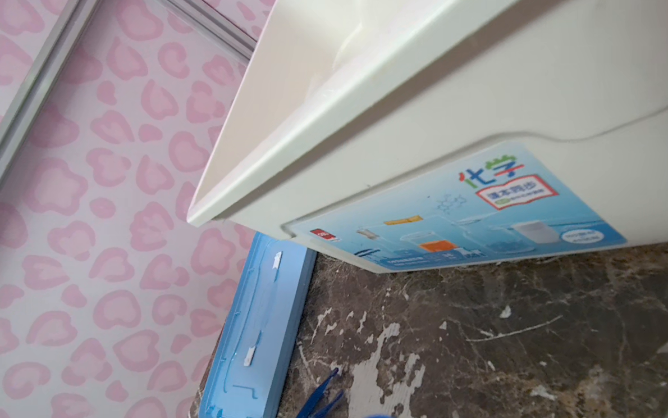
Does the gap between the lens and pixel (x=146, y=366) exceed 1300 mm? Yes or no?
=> No
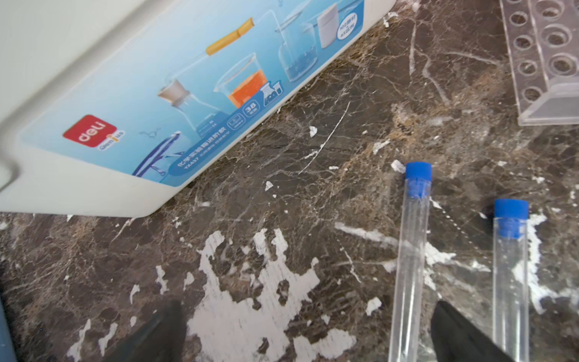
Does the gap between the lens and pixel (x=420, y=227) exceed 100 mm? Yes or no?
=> Yes
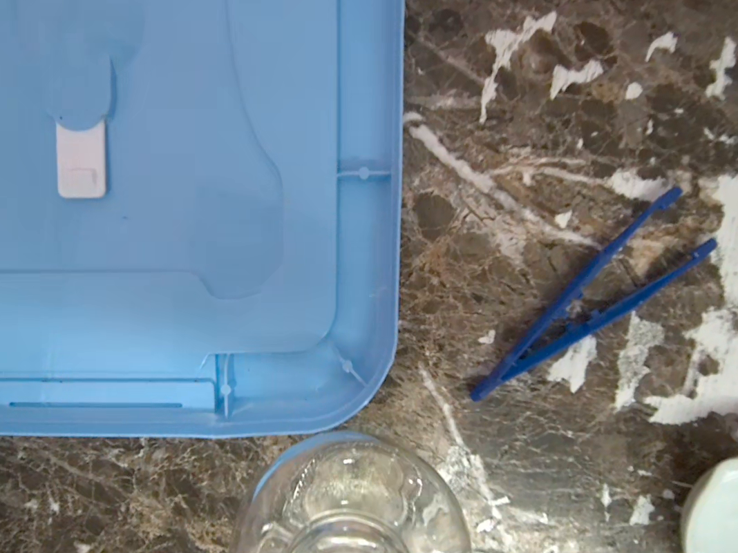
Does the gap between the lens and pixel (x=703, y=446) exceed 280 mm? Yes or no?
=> No
